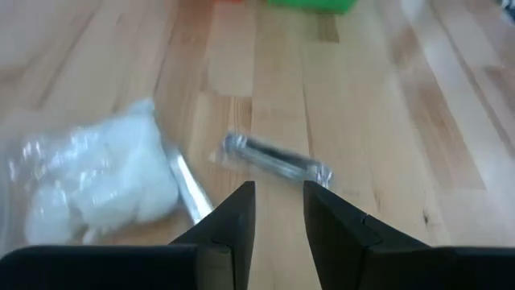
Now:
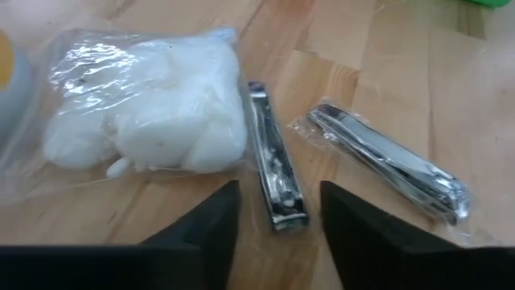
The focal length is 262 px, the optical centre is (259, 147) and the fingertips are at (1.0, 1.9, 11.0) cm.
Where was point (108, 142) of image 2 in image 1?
[77, 221]
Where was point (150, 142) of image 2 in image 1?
[107, 213]
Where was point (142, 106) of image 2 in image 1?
[95, 189]
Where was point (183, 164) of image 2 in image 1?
[136, 220]
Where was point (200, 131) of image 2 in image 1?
[141, 196]
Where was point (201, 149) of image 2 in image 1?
[145, 208]
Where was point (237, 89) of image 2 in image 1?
[161, 152]
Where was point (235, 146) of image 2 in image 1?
[169, 197]
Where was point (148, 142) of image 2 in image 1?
[106, 214]
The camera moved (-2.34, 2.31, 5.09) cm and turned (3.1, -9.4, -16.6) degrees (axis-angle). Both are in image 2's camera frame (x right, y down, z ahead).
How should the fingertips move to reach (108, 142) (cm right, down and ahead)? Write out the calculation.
Same point in image 1: (77, 221)
Lens distortion: small
Without the rotation = (77, 221) rotated by (-3.1, 9.4, 16.6) degrees = (119, 184)
Shift in y = 184 − 142 = 42 px
Pixels from centre = 184 − 147 = 37 px
Depth = (focal length × move down − pixels from centre × move ahead) / shift = (262 × 2.31 − 37 × 5.09) / 42 = (605.22 − 188.33) / 42 = 416.89 / 42 = 9.9 cm
Right of the camera = (x − centre x) × depth / focal length = (108 − 259) × 9.9 / 262 = -5.7 cm
Down from the camera = (y − centre y) × depth / focal length = (142 − 147) × 9.9 / 262 = -0.2 cm
Offset = (right, down, depth) − fingertips = (-5.7, -0.2, 9.9) − (1.0, 1.9, 11.0) = (-6.7, -2.1, -1.1) cm
If I closed now, would that point be between the fingertips? no
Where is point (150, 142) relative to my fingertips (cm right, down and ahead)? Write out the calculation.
Same point in image 1: (107, 213)
Lens distortion: small
Without the rotation = (107, 213) rotated by (-3.1, 9.4, 16.6) degrees = (145, 185)
Shift in y = 185 − 142 = 43 px
Pixels from centre = 185 − 147 = 38 px
Depth = (focal length × move down − pixels from centre × move ahead) / shift = (262 × 2.31 − 38 × 5.09) / 43 = (605.22 − 193.42) / 43 = 411.8 / 43 = 9.6 cm
Right of the camera = (x − centre x) × depth / focal length = (150 − 259) × 9.6 / 262 = -4.0 cm
Down from the camera = (y − centre y) × depth / focal length = (142 − 147) × 9.6 / 262 = -0.2 cm
Offset = (right, down, depth) − fingertips = (-4.0, -0.2, 9.6) − (1.0, 1.9, 11.0) = (-5.0, -2.1, -1.4) cm
If I closed now, would that point be between the fingertips? no
